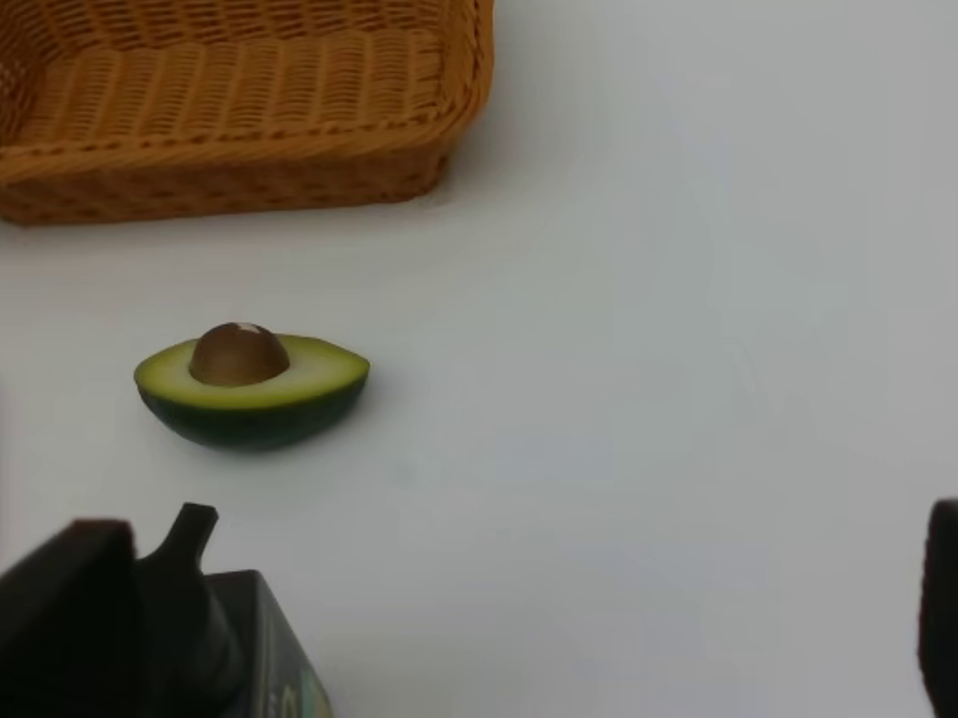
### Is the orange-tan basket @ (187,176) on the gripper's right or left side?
Left

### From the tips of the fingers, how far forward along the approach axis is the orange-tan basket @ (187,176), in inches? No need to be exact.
16 inches

